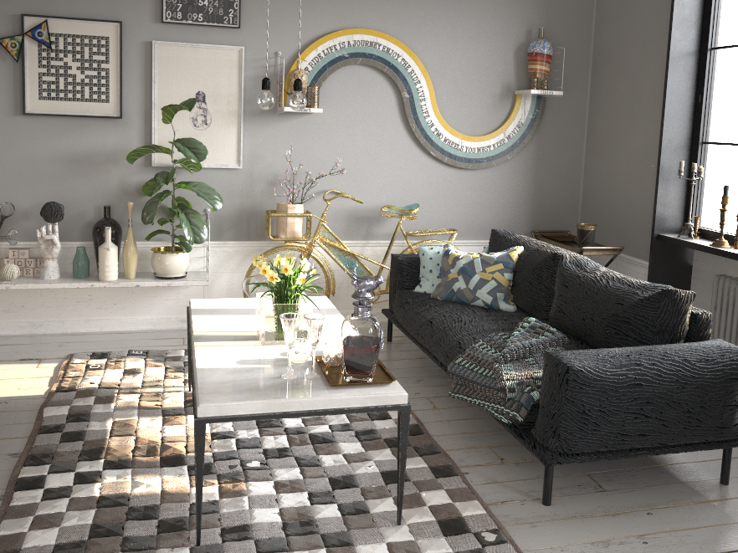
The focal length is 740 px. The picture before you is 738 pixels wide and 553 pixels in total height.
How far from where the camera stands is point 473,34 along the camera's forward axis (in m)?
5.17

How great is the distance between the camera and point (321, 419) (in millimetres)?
3614

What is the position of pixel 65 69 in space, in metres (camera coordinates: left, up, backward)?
(1.89, 1.28, -4.55)

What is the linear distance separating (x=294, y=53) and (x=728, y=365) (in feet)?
10.9

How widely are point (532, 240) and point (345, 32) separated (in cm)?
191

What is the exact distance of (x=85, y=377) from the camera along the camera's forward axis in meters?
4.04

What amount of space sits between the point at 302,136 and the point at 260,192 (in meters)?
0.47

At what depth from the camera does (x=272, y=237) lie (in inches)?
196

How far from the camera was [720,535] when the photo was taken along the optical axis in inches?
108

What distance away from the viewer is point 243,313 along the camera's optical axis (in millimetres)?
3561

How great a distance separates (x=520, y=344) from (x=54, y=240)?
9.59 ft

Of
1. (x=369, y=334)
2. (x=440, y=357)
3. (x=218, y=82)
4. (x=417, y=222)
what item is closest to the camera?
(x=369, y=334)

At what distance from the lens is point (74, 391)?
3.85 metres

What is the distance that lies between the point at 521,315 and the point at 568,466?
1057 mm

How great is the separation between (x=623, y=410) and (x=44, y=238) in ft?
11.4

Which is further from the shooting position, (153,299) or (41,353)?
(153,299)

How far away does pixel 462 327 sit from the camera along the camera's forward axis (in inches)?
153

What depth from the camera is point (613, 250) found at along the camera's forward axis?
195 inches

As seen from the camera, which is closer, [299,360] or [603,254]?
[299,360]

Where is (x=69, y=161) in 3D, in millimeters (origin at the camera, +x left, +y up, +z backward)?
(1897, 728, -4692)

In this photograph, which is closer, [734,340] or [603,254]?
[734,340]

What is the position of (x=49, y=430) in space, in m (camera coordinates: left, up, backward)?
(1.41, -0.68, -3.37)

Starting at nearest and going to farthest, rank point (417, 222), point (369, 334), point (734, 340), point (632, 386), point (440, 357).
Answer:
point (369, 334) < point (632, 386) < point (440, 357) < point (734, 340) < point (417, 222)
